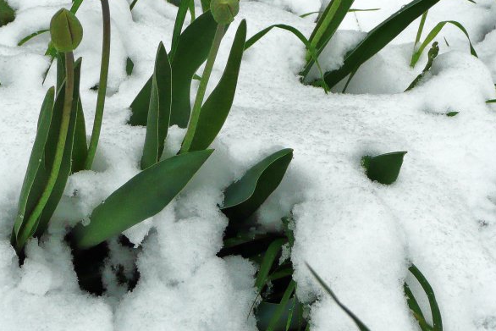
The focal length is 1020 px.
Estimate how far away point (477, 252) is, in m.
0.843
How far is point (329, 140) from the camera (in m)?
0.902
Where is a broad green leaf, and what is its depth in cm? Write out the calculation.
Position in the image: (65, 152)
Edge pixels: (40, 235), (79, 59)
Size in pixels = √((79 - 40)² + (235 - 59)²) = 180 px
Real size ≈ 13.3 cm
Distance from the camera = focal length · real size / size in pixels = 1020 · 13.3 / 180 = 75.4 cm
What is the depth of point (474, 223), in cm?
87.7
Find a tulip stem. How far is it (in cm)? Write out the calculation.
Position in the image: (101, 84)
Edge pixels: (90, 168), (107, 1)
Size in pixels = √((107 - 90)² + (168 - 1)²) = 168 px
Real size ≈ 12.8 cm
Distance from the camera = focal length · real size / size in pixels = 1020 · 12.8 / 168 = 77.7 cm
